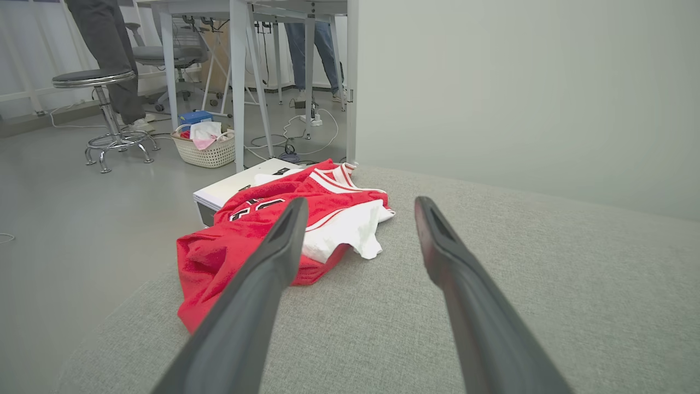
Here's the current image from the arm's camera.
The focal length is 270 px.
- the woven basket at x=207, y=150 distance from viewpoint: 4.2 ft
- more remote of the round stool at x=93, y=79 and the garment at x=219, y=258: the round stool
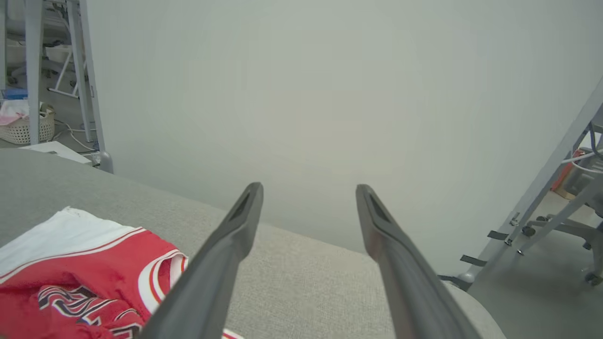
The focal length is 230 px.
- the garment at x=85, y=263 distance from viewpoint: 0.8 ft
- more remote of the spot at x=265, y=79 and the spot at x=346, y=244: the spot at x=346, y=244
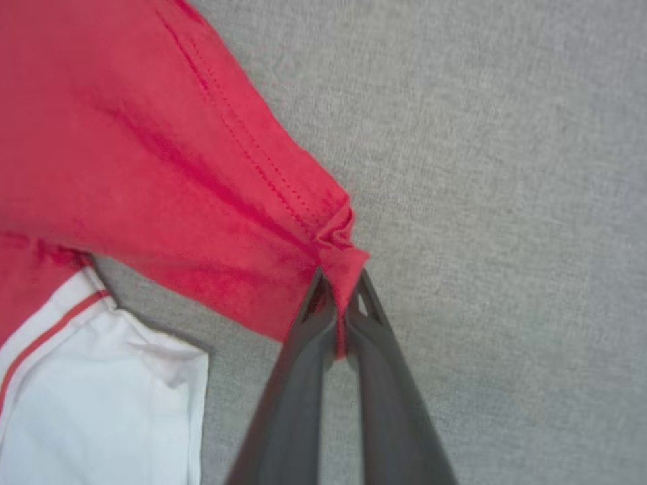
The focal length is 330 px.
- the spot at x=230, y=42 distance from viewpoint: 0.4 ft
